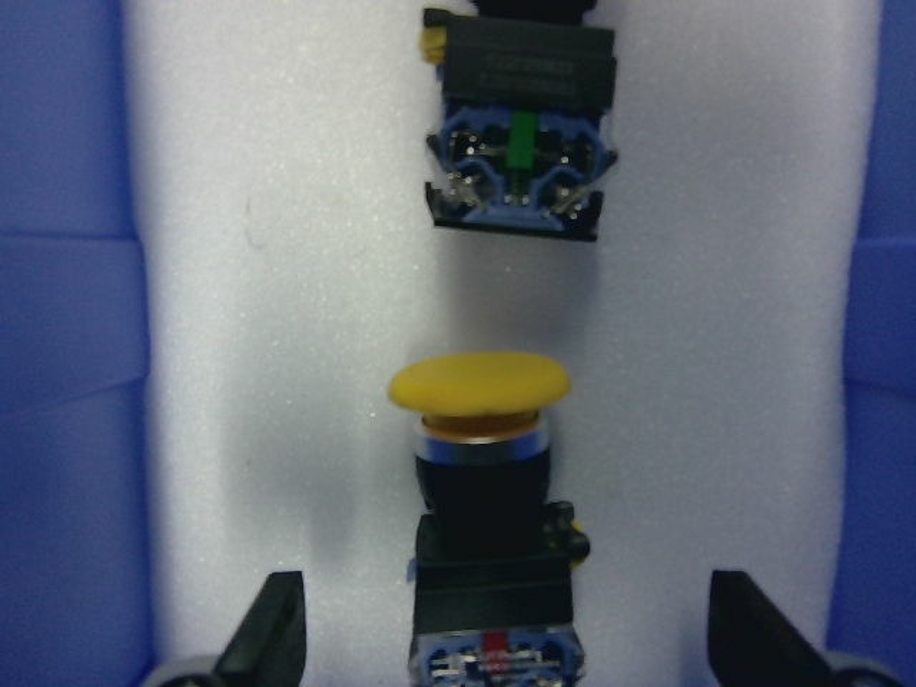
sideways + vertical offset from gripper axis to the yellow button at x=465, y=385
Answer in centimetres. Return JSON. Count right and down as positive. -> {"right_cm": -1.1, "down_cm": -5.0}
